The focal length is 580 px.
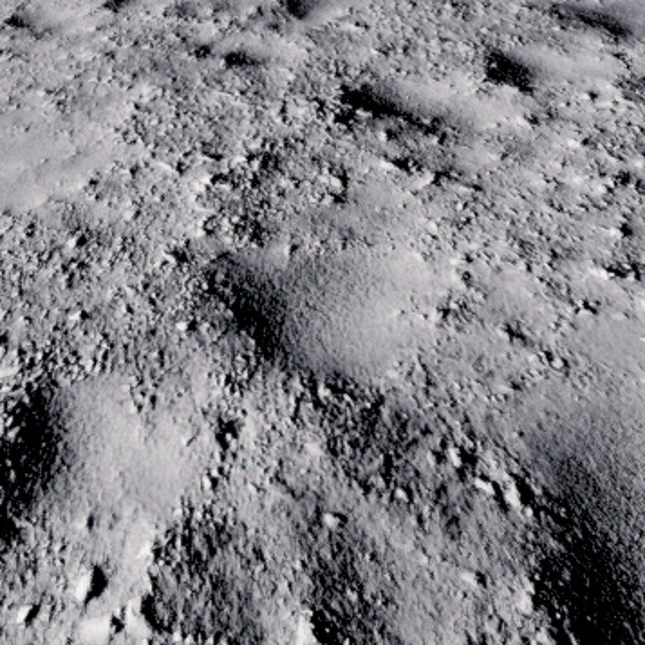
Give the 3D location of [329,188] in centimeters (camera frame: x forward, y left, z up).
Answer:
(338, -1, 72)

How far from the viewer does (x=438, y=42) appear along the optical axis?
16.3ft

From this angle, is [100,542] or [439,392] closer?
[100,542]

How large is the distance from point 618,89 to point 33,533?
432 centimetres

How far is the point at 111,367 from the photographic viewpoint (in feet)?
7.53

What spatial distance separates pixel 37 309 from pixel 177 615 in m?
1.65

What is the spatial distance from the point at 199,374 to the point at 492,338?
1183 mm

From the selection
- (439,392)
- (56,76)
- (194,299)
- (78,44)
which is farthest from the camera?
(78,44)

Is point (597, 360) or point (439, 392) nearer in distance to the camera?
point (439, 392)

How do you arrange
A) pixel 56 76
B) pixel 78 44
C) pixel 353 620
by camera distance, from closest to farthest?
1. pixel 353 620
2. pixel 56 76
3. pixel 78 44

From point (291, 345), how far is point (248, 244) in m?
0.77

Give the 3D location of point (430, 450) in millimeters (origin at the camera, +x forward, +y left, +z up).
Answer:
(2044, -359, -452)

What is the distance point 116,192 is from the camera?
336 centimetres

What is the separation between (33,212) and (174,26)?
10.4ft

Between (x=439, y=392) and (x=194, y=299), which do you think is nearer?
(x=439, y=392)

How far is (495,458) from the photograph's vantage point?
2.03 metres

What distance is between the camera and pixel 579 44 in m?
4.86

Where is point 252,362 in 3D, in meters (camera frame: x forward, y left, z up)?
(2.34, 0.30, -0.17)

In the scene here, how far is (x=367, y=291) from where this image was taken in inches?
106

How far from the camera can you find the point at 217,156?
3.68 metres

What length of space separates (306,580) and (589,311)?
1668 mm

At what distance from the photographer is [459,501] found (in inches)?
74.7

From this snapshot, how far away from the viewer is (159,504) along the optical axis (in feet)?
5.97
